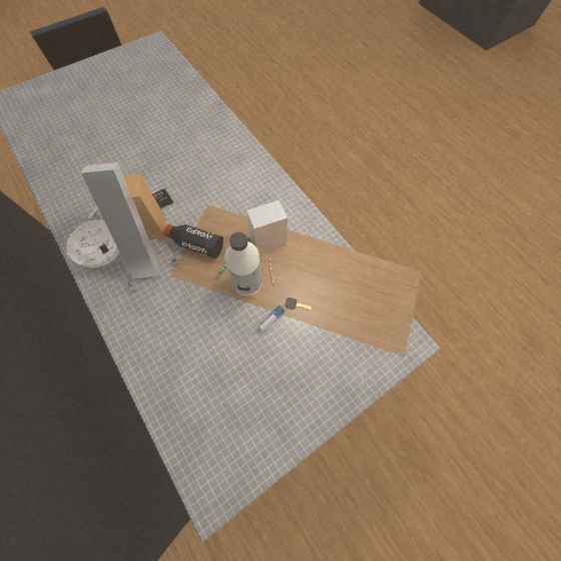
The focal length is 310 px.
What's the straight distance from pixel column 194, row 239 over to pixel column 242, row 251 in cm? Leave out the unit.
19.6
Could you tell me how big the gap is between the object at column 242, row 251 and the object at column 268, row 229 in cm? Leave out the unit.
4.1
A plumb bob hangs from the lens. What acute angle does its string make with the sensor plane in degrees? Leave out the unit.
67
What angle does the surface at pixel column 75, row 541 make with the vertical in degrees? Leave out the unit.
0
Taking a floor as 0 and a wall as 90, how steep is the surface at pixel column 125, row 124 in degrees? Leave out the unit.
0
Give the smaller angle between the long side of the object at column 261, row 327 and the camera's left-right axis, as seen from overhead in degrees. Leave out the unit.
44
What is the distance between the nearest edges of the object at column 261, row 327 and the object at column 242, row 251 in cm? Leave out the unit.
5.7
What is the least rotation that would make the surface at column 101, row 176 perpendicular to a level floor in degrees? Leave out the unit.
26
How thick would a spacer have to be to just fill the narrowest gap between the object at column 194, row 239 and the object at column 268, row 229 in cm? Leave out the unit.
6.1
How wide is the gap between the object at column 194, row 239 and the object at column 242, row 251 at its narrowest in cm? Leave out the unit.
6.0
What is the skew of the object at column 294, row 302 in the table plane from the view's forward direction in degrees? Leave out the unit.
77
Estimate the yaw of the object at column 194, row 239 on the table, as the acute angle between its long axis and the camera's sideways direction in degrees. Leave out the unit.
20
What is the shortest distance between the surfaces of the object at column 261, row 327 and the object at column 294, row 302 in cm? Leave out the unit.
0.9
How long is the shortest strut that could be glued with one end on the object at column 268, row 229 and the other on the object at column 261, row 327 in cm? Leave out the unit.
13.6
